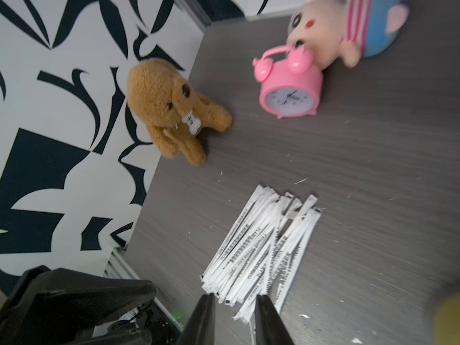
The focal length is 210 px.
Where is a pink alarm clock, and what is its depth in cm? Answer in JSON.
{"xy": [291, 78], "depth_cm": 31.9}
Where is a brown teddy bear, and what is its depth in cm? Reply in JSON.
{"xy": [174, 110], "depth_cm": 38.4}
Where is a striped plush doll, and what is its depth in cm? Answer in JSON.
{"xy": [348, 28], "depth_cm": 31.5}
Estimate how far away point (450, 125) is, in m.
0.29
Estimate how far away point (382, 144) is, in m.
0.33
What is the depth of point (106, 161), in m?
0.57
